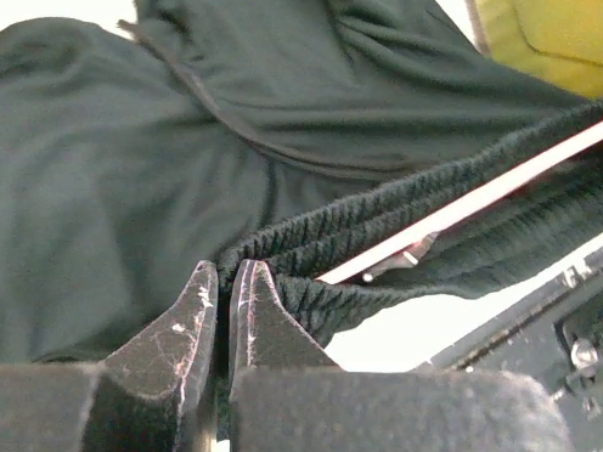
**Question:** At what distance from the camera does the surface at (106,339) appear?
**Answer:** 29.0 centimetres

**Question:** Guess how far the surface at (247,141) is from the lens.
**Answer:** 34.7 centimetres

**Question:** What is the distance between the camera and the surface at (406,22)?
**Answer:** 38.5 centimetres

**Question:** So how far away from us is the surface at (401,95) in this picture?
**Answer:** 37.6 centimetres

